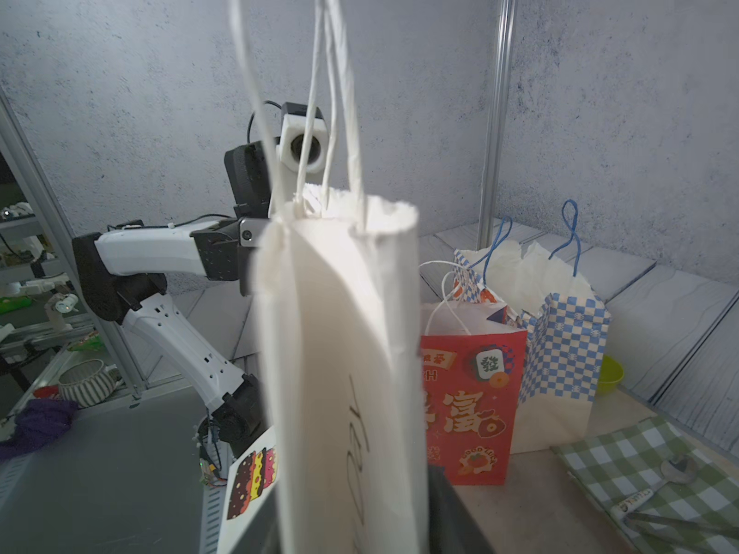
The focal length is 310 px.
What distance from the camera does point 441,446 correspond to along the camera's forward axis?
1.511 ft

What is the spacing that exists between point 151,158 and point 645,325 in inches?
38.72

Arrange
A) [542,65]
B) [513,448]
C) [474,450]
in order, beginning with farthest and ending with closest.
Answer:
[542,65] > [513,448] > [474,450]

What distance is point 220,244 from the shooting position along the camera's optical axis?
1.167 ft

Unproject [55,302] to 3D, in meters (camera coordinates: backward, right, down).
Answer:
(-0.899, -0.936, 0.071)

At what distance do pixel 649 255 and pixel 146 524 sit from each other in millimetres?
972

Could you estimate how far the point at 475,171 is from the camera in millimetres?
863

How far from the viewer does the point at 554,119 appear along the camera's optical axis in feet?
2.332

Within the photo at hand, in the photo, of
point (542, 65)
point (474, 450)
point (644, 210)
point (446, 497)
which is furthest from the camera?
point (542, 65)

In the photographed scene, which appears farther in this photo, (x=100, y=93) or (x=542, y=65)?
(x=542, y=65)

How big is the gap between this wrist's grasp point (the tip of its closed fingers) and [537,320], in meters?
0.406

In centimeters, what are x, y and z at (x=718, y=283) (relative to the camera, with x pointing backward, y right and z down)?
(-51.5, 56.8, 1.0)

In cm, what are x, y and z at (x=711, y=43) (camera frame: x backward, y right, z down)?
(-48.1, 49.7, -31.7)

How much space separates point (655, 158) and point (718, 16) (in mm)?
177

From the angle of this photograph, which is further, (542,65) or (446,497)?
(542,65)

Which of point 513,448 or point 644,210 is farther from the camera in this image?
point 644,210

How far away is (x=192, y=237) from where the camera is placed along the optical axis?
1.191ft

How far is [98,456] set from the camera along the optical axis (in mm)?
557

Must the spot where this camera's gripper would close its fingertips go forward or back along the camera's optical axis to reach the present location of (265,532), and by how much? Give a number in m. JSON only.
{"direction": "back", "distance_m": 0.027}

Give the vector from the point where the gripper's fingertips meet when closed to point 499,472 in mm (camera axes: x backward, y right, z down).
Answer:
(-378, 203, 228)

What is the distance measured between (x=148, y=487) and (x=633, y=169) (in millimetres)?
1017

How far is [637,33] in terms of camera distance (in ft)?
1.818

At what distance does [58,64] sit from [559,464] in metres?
0.993

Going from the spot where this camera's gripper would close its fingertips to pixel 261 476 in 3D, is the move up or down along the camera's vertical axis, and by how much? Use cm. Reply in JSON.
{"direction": "down", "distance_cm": 14.7}

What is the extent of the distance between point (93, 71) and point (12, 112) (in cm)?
13.6

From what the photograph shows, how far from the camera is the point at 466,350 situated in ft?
1.331

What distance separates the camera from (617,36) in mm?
580
